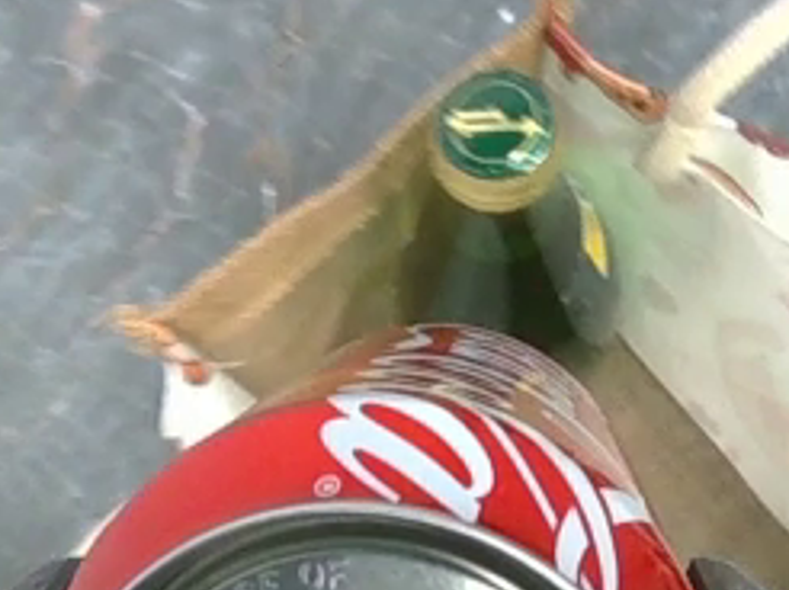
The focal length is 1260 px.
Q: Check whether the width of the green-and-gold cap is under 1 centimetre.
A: no
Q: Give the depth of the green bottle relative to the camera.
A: From where the picture was taken, the green bottle is about 29.9 centimetres away.
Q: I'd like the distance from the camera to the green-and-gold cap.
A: The distance between the camera and the green-and-gold cap comes out to 26.1 centimetres.
